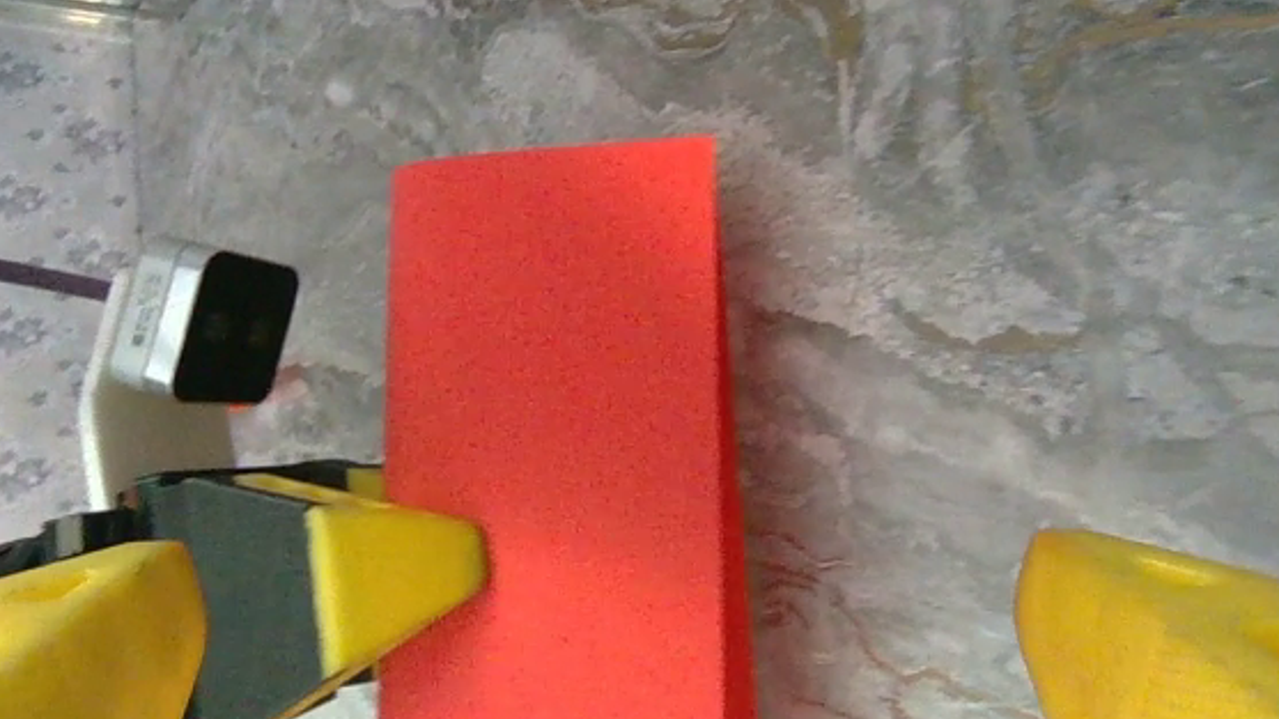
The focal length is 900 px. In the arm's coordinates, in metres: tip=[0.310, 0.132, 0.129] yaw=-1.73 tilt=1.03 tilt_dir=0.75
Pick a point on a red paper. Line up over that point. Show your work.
Red paper: at (559, 375)
Where the gripper would land: (1105, 467)
Error right in the image ~ -0.100 m
Error up in the image ~ 0.017 m
Image right, in the arm's axes = (cos(yaw), sin(yaw)) = (cos(-1.73), sin(-1.73)) = (-0.159, -0.987)
Image up, in the arm's axes = (-sin(yaw), cos(yaw)) = (0.987, -0.159)
Move = error right * image right + error up * image up = -0.100 * (-0.159, -0.987) + 0.017 * (0.987, -0.159) = (0.033, 0.096) m
Goal = tip + move = (0.310, 0.132) + (0.033, 0.096) = (0.343, 0.228) m
Length of the move = sqrt(0.033**2 + 0.096**2) = 0.102 m
Already lined up (within 0.02 m)? 0.102 >= 0.02, so no
